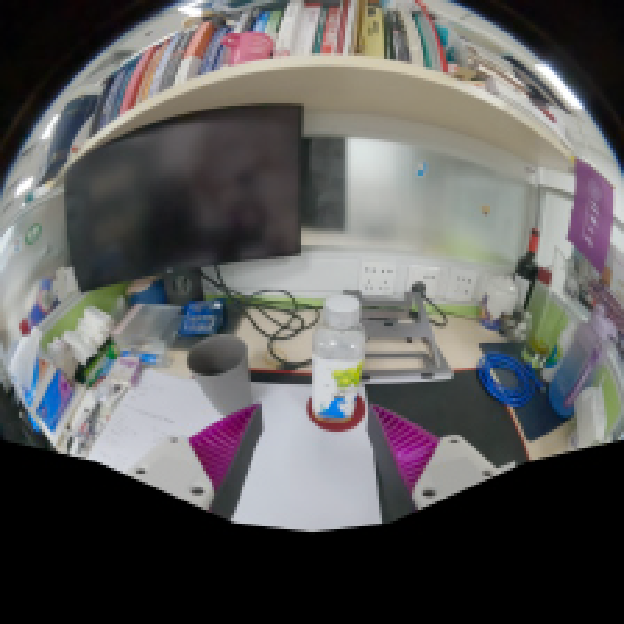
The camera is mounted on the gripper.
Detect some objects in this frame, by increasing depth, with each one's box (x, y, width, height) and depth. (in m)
- clear plastic bottle: [312, 295, 53, 126]; 0.248 m
- red round coaster: [306, 396, 59, 36]; 0.320 m
- gray cup: [187, 334, 67, 81]; 0.341 m
- black computer monitor: [64, 106, 240, 184]; 0.375 m
- blue snack package: [178, 298, 48, 39]; 0.484 m
- gray metal laptop stand: [345, 290, 109, 92]; 0.527 m
- black cable: [201, 265, 119, 105]; 0.532 m

